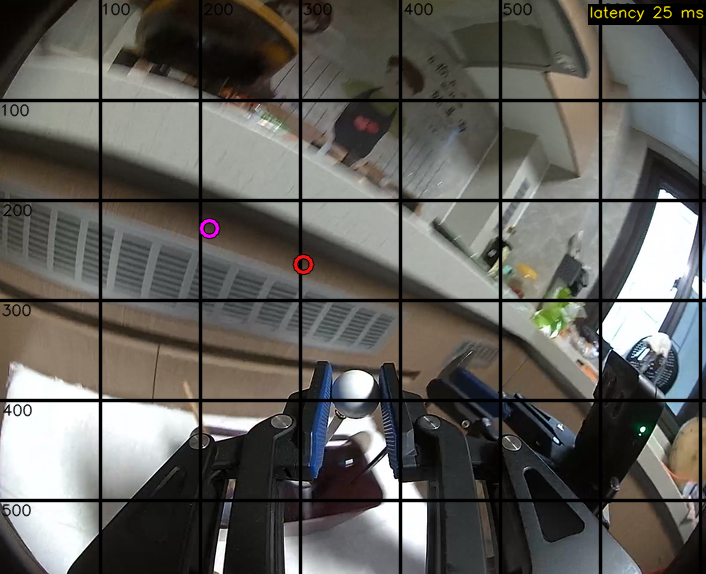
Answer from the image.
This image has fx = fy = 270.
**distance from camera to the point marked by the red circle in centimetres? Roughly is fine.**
approximately 26 cm

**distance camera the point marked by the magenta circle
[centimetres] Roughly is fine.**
approximately 20 cm

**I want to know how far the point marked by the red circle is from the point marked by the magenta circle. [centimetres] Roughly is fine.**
approximately 10 cm

